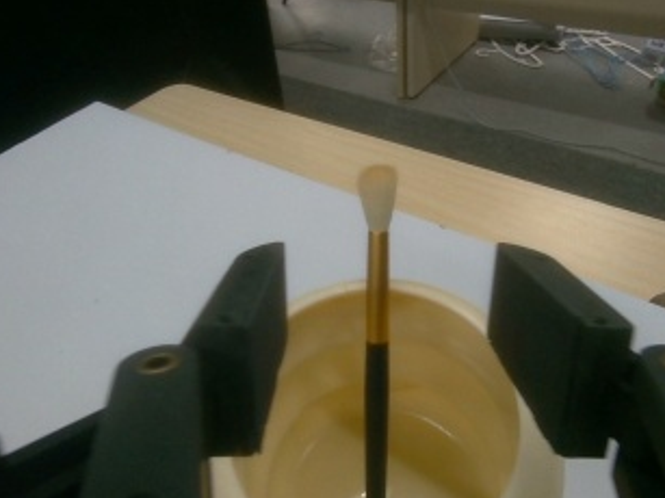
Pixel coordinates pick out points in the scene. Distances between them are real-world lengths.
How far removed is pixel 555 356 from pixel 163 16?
3.718ft

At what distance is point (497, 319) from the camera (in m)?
0.100

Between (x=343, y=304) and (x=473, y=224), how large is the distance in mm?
201

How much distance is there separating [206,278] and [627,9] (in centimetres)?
132.6

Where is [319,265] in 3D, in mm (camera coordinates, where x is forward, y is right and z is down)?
(302, -8, 10)

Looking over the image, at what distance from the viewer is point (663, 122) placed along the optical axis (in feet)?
4.734

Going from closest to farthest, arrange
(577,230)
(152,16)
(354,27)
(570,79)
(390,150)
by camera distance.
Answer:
1. (577,230)
2. (390,150)
3. (152,16)
4. (570,79)
5. (354,27)

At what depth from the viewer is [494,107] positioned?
1.595 m

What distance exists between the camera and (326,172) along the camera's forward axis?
0.393 m

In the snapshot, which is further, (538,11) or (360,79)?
(360,79)

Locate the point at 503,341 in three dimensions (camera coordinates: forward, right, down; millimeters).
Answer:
(96, 35, 19)

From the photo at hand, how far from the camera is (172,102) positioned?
20.11 inches

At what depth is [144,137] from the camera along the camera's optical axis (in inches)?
17.00

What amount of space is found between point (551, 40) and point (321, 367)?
2.057 m

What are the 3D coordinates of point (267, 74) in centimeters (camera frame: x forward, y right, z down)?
(127.2, -17.4, -47.1)

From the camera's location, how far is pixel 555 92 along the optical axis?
162.6cm

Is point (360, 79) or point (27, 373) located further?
point (360, 79)

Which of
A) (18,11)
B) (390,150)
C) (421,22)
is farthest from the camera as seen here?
(421,22)

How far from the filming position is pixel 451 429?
0.639 feet

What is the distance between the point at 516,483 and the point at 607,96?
5.939 feet

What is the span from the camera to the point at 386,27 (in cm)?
209.5

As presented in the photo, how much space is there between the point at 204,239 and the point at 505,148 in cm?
131.4

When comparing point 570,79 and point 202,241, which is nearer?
point 202,241
